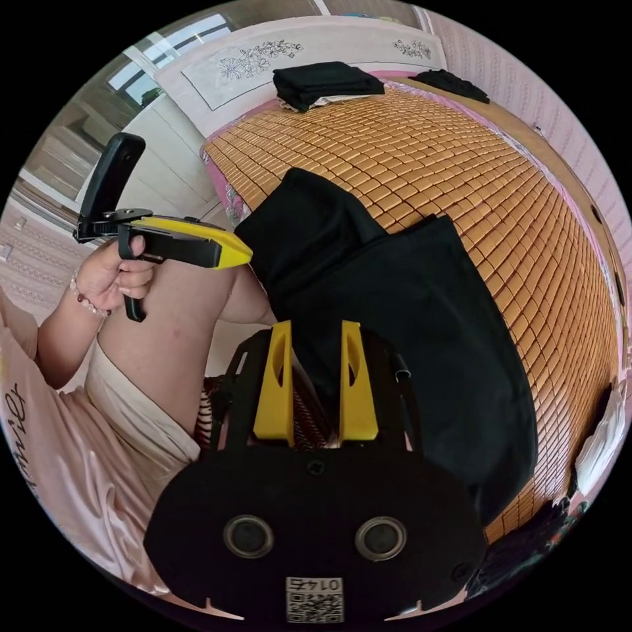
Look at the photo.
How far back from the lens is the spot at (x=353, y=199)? 0.23 m
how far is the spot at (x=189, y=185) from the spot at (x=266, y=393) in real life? 1.50 m
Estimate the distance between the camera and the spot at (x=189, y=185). 0.88 m
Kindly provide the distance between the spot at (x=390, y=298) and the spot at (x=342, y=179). 0.25 m
